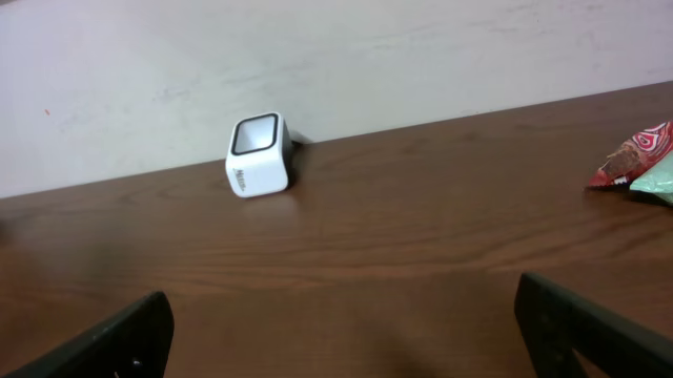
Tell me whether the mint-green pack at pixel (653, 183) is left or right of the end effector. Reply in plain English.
Relative to the end effector, the mint-green pack at pixel (653, 183) falls on the right.
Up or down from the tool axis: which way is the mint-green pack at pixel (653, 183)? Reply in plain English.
To aim directly at the mint-green pack at pixel (653, 183), the end effector must shift, in its own frame, down.
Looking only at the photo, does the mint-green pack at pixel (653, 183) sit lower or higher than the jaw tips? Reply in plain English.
The mint-green pack at pixel (653, 183) is higher in the photo.
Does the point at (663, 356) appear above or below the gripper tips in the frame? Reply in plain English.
The point at (663, 356) appears below the gripper tips in the frame.
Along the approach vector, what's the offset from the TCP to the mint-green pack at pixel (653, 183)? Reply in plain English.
Moving straight along its axis, the tool tip reaches the level of the mint-green pack at pixel (653, 183) after 20.5 cm.
